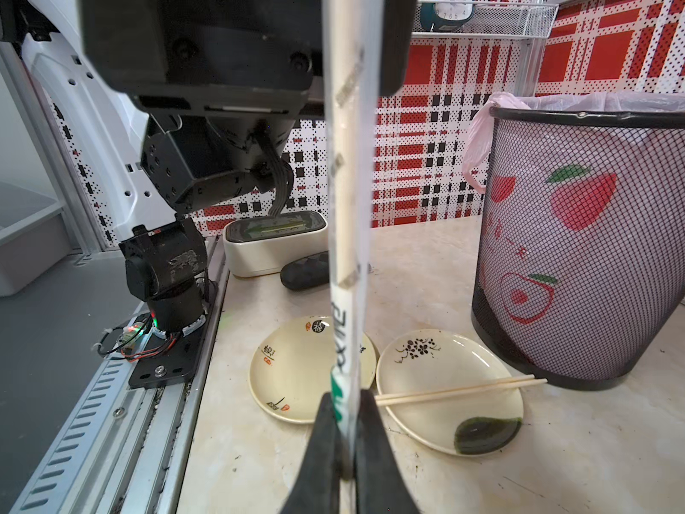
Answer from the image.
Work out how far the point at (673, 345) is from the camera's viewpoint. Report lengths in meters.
0.386

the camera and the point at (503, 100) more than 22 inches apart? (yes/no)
No

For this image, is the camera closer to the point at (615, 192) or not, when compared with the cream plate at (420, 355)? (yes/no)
Yes

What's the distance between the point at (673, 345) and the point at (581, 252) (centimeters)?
28.0

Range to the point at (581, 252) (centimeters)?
26.7

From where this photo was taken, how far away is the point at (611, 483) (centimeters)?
25.2

